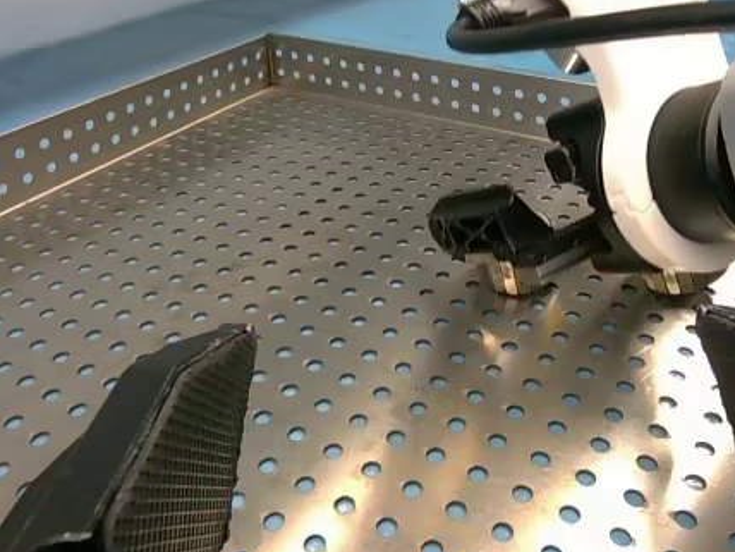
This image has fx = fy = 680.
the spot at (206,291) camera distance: 30.7 cm.
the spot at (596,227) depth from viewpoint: 26.3 cm.
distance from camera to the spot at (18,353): 27.8 cm.
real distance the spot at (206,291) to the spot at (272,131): 18.4 cm.
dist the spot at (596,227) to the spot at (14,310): 25.0 cm.
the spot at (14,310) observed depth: 30.2 cm.
